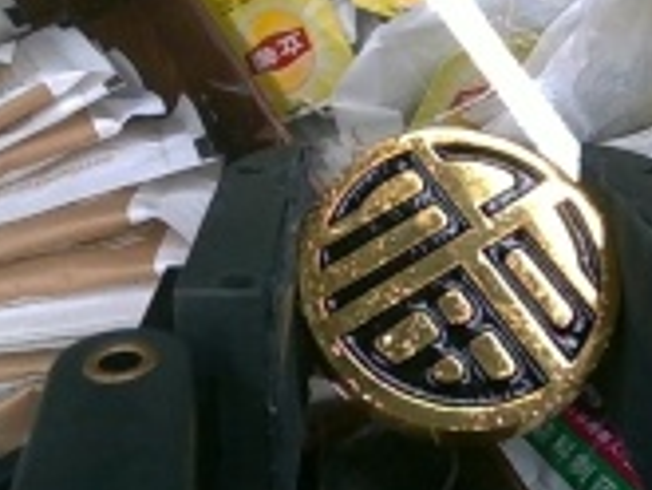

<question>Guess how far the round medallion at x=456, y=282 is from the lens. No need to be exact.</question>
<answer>about 9 cm</answer>
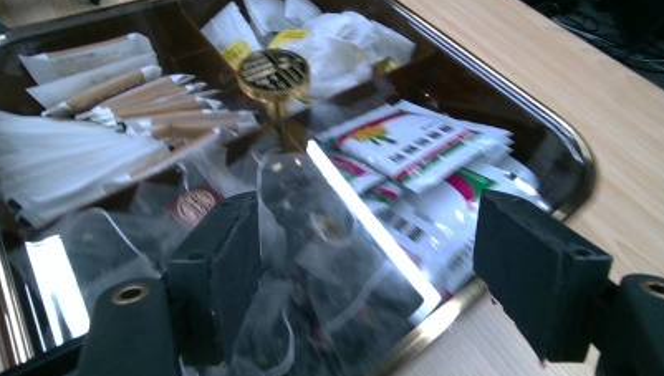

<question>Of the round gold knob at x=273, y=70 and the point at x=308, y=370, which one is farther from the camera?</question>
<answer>the round gold knob at x=273, y=70</answer>
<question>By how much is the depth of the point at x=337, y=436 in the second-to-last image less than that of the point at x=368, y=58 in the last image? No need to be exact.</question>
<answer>13 cm</answer>
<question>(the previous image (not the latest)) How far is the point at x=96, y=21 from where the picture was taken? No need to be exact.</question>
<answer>about 18 cm</answer>
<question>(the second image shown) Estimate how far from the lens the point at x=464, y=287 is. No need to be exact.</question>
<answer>about 14 cm</answer>
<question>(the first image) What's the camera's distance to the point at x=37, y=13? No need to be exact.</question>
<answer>about 19 cm</answer>
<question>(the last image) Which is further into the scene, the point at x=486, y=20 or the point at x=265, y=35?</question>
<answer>the point at x=486, y=20</answer>
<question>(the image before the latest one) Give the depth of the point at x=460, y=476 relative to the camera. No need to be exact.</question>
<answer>about 11 cm</answer>
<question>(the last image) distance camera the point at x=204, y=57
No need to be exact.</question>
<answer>about 24 cm</answer>
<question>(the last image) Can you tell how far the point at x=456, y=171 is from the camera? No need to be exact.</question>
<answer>about 19 cm</answer>
